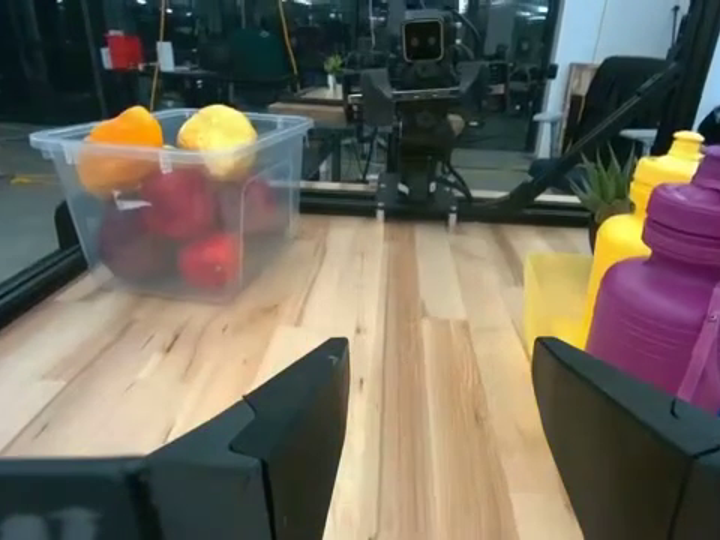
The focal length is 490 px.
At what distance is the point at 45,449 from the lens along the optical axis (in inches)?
12.20

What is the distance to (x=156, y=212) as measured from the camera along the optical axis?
1.449 feet

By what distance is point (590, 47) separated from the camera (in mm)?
3473

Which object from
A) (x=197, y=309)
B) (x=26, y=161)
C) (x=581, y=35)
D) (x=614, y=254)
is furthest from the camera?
(x=26, y=161)

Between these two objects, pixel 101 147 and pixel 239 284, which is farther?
pixel 239 284

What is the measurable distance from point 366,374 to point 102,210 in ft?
0.910

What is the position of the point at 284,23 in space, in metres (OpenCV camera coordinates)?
(-0.518, -1.719, 3.440)

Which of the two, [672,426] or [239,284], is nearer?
[672,426]

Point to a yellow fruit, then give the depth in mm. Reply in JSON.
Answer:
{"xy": [222, 134], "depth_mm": 434}

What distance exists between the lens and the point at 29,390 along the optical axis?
0.363m

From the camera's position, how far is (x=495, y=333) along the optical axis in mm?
444

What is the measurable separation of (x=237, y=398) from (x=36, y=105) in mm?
4705

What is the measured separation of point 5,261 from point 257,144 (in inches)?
112.46

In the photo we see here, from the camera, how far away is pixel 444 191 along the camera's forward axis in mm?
714

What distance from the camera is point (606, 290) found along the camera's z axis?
0.232 m

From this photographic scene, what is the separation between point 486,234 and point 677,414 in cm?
66.2

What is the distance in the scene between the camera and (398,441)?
31.5 cm

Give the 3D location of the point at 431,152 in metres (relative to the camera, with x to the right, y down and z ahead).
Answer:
(0.103, -0.168, 0.688)
